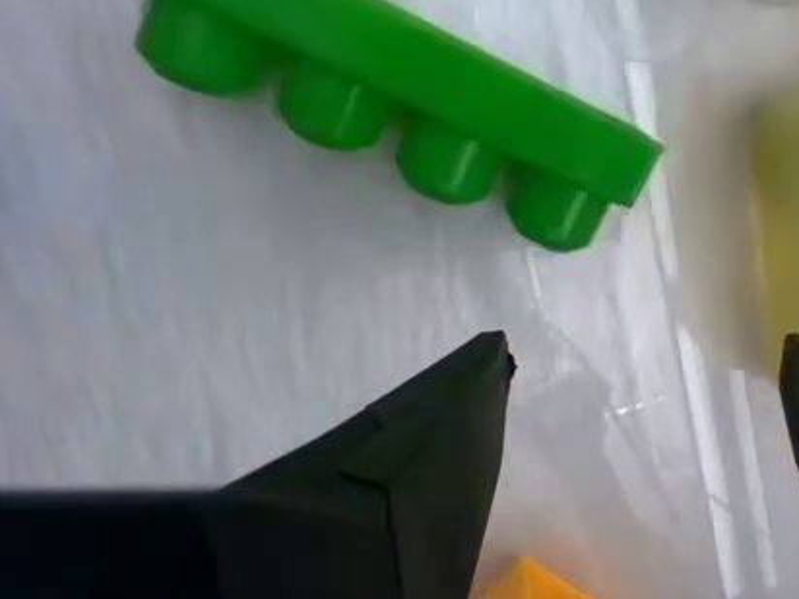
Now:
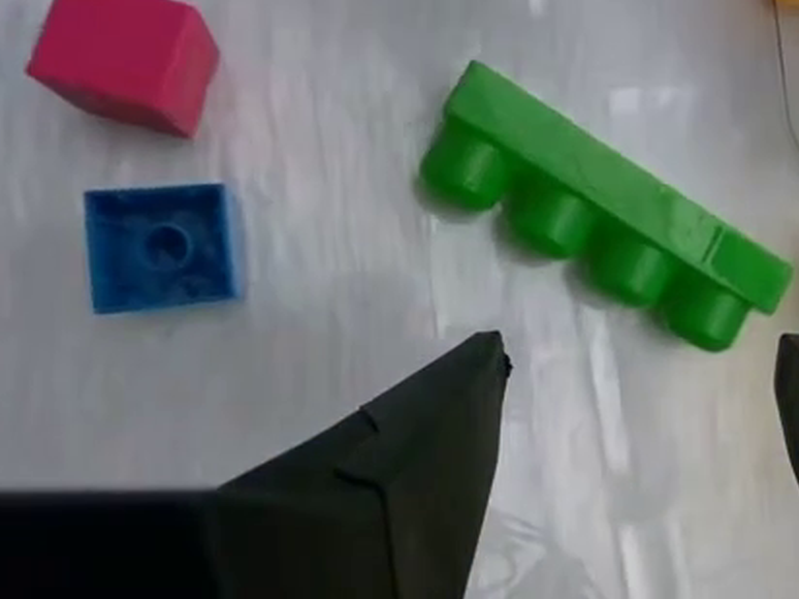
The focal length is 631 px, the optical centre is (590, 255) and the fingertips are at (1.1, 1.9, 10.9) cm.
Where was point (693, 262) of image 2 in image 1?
[527, 156]
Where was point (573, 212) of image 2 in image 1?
[353, 100]
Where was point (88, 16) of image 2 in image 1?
out of view
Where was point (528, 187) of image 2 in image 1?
[290, 64]
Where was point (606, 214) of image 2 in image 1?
[402, 102]
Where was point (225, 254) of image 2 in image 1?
out of view
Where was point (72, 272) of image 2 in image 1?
out of view
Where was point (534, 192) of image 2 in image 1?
[295, 70]
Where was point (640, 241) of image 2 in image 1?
[455, 132]
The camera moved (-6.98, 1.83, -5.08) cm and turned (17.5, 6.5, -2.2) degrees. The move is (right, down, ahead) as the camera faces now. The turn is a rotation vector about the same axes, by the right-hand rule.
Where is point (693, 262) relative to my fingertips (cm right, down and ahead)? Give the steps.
Same point in image 1: (527, 156)
Lens distortion: small
Without the rotation = (527, 156) rotated by (-17.5, -6.5, 2.2) degrees = (453, 347)
Parallax in x = 453 - 693 = -240 px
Pixels from centre = 453 - 590 = -137 px
Depth = (focal length * move right - pixels from centre * move ahead) / parallax = (631 * (-6.98) - (-137) * (-5.08)) / (-240) = (-4404.38 - 695.96) / (-240) = -5100.34 / (-240) = 21.3 cm
Right of the camera = (x - centre x) * depth / focal length = (693 - 590) * 21.3 / 631 = 3.5 cm
Down from the camera = (y - centre y) * depth / focal length = (262 - 255) * 21.3 / 631 = 0.2 cm
From the fingertips = (right, down, depth) - fingertips = (3.5, 0.2, 21.3) - (1.1, 1.9, 10.9) = (2.4, -1.7, 10.4) cm
Between the fingers? no
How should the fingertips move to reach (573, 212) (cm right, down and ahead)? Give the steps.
Same point in image 1: (353, 100)
Lens distortion: small
Without the rotation = (353, 100) rotated by (-17.5, -6.5, 2.2) degrees = (278, 283)
Parallax in x = 278 - 573 = -295 px
Pixels from centre = 278 - 590 = -312 px
Depth = (focal length * move right - pixels from centre * move ahead) / parallax = (631 * (-6.98) - (-312) * (-5.08)) / (-295) = (-4404.38 - 1584.96) / (-295) = -5989.34 / (-295) = 20.3 cm
Right of the camera = (x - centre x) * depth / focal length = (573 - 590) * 20.3 / 631 = -0.5 cm
Down from the camera = (y - centre y) * depth / focal length = (212 - 255) * 20.3 / 631 = -1.4 cm
From the fingertips = (right, down, depth) - fingertips = (-0.5, -1.4, 20.3) - (1.1, 1.9, 10.9) = (-1.6, -3.3, 9.4) cm
Between the fingers? no
